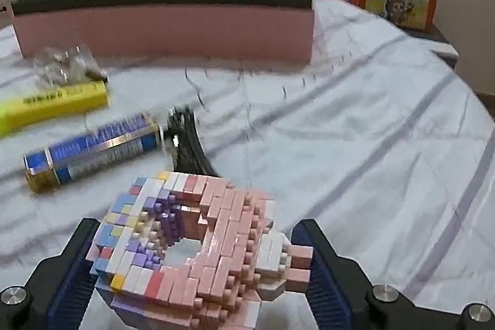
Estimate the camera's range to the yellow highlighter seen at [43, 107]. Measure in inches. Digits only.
8.8

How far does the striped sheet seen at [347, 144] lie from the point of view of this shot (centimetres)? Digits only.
18.7

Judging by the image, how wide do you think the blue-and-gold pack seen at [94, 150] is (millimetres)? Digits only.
21

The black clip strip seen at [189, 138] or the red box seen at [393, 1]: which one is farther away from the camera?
red box

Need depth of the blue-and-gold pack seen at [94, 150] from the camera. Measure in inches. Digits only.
7.2

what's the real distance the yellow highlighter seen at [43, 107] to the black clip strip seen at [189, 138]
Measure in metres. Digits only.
0.106

